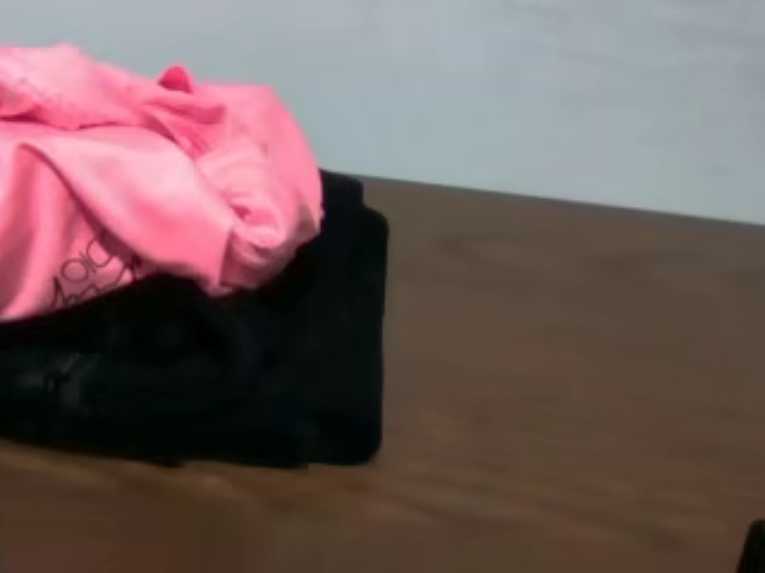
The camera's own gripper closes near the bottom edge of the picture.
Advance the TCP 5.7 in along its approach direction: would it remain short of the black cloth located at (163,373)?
Yes
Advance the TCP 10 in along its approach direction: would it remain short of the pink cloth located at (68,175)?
No
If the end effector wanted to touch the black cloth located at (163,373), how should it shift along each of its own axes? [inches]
left by 3.1, down by 4.0, forward by 8.0
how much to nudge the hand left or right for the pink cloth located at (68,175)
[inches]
left by 4.0
